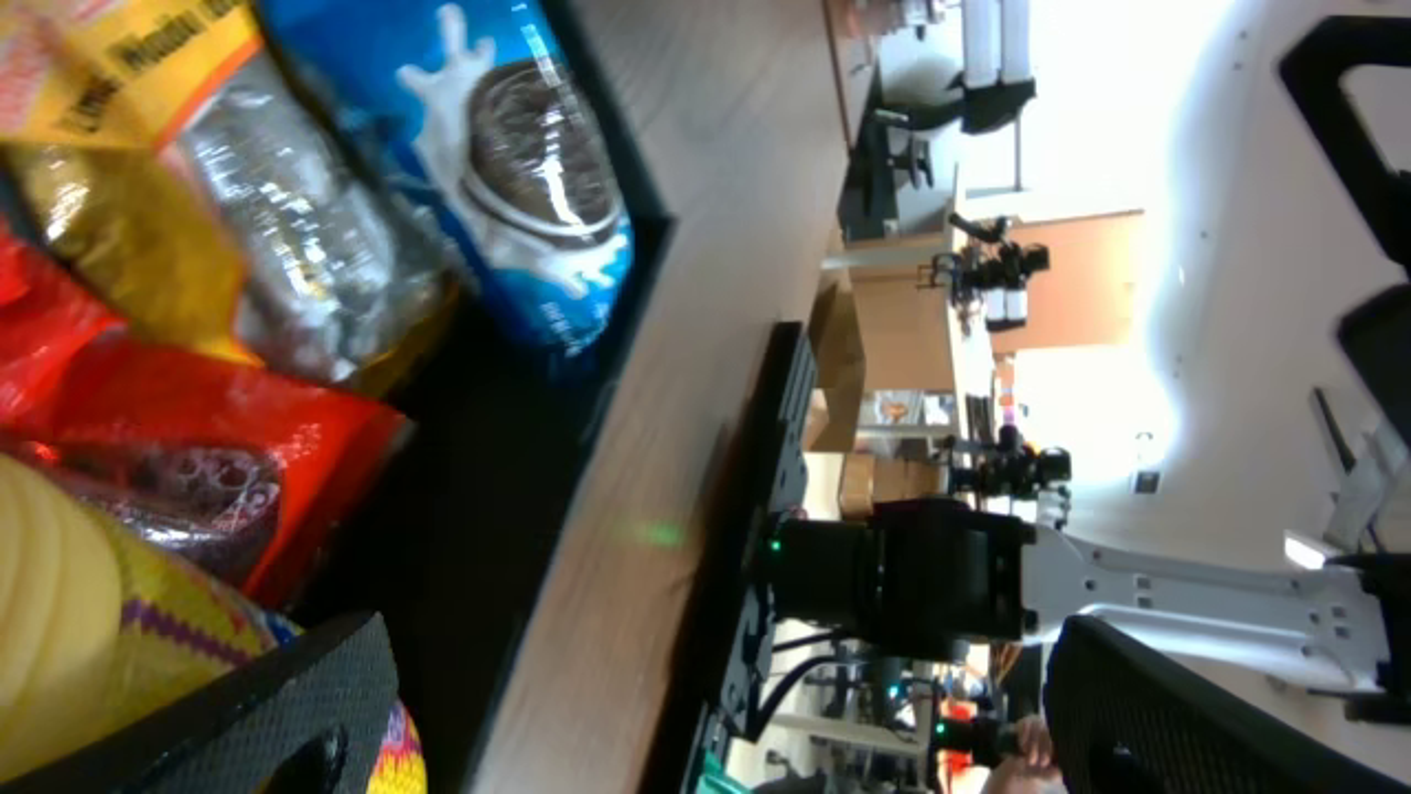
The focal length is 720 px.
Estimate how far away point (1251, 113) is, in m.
2.991
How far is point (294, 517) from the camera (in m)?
0.137
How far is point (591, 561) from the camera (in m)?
0.316
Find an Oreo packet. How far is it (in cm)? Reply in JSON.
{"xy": [437, 78], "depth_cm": 12.5}
